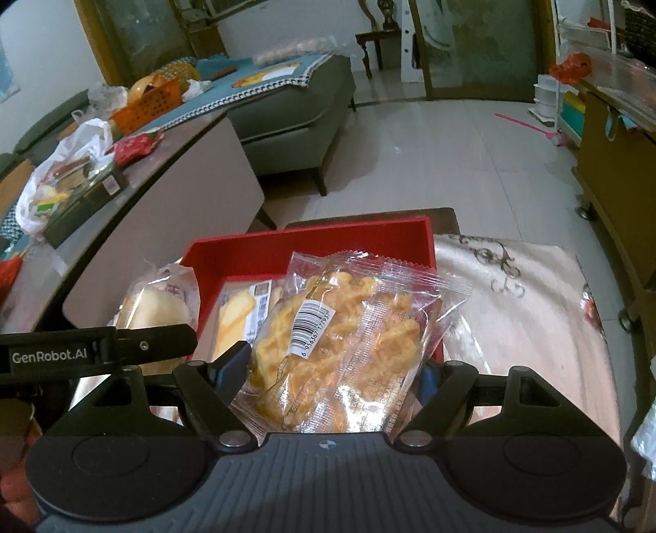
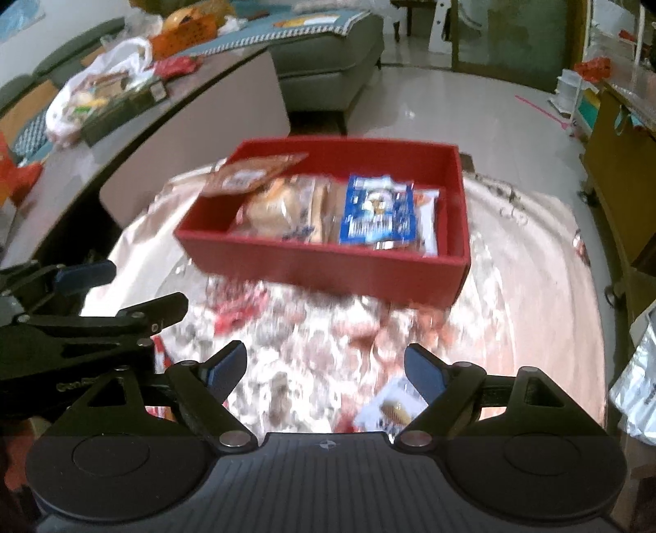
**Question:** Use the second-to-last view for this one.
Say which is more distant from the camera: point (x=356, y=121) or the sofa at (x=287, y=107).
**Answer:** point (x=356, y=121)

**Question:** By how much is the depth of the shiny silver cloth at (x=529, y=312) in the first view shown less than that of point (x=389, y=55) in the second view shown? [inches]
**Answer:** 53 inches

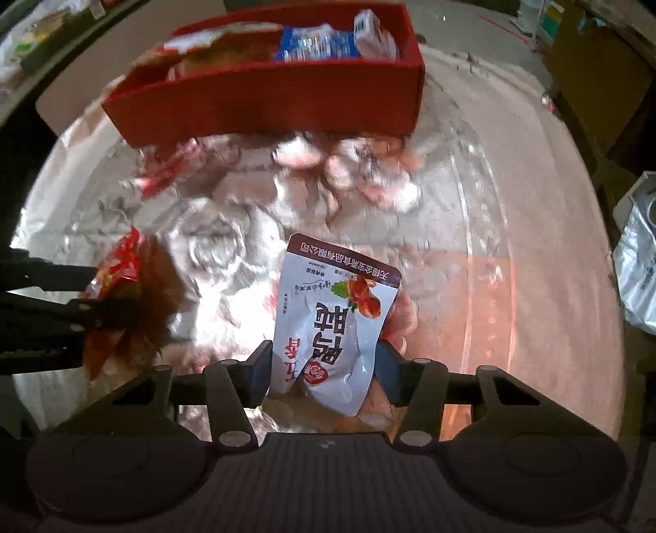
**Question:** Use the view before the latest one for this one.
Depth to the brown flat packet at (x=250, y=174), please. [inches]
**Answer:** 12 inches

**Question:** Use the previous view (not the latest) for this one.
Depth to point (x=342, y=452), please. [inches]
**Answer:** 2 inches

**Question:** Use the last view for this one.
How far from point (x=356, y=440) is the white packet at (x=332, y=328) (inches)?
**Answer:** 3 inches

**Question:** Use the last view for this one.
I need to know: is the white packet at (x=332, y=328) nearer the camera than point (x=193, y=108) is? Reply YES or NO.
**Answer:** YES

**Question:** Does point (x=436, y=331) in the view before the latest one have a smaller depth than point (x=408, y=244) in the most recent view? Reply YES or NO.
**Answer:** NO

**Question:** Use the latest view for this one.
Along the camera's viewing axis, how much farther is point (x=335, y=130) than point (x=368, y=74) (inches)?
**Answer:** 2 inches

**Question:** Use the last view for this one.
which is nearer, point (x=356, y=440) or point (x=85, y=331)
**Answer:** point (x=356, y=440)

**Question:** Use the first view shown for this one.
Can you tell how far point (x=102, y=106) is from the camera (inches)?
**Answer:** 32 inches

